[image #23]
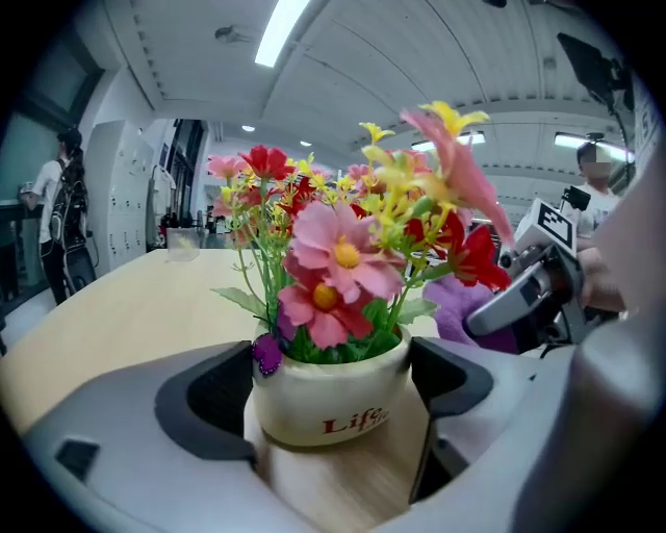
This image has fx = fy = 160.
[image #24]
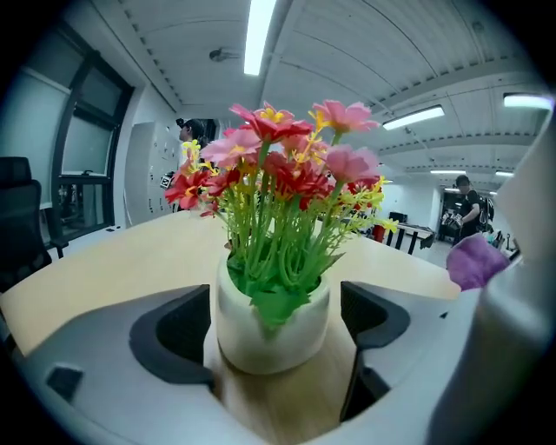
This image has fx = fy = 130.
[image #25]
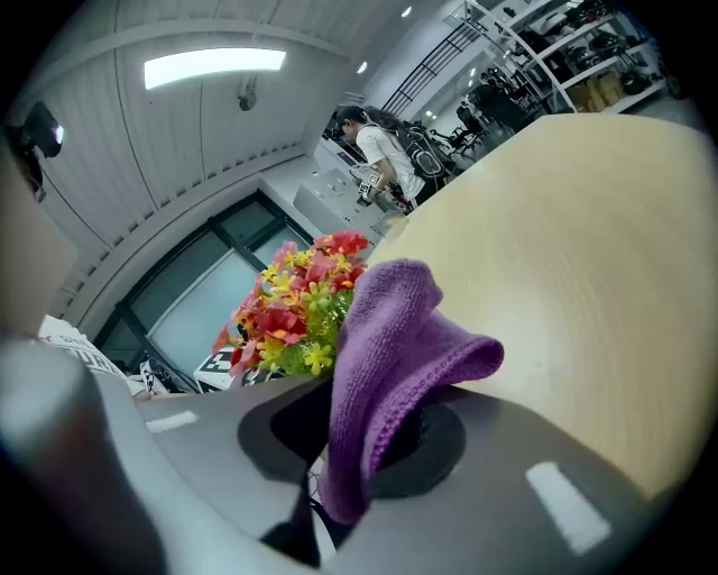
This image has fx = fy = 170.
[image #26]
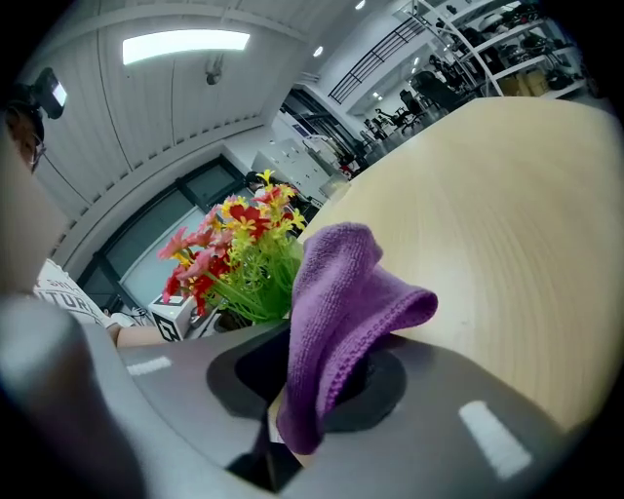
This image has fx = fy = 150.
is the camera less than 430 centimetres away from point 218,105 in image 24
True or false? true
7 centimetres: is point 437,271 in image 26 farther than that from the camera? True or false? true
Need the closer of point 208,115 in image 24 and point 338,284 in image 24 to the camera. point 338,284 in image 24
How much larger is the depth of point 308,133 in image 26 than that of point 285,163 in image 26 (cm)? 140.8 centimetres
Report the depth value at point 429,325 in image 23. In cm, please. 28.2 centimetres
